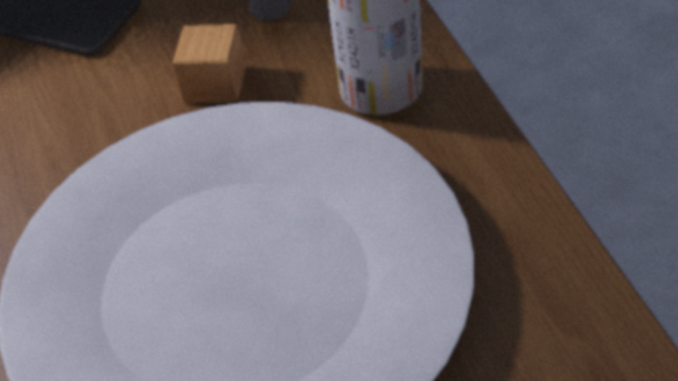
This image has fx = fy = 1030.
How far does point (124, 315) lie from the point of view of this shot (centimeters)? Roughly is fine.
57 cm
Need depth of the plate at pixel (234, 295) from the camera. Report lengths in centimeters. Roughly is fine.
57 cm
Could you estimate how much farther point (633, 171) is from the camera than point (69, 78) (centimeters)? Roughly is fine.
84 cm
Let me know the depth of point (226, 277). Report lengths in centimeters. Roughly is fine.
58 cm
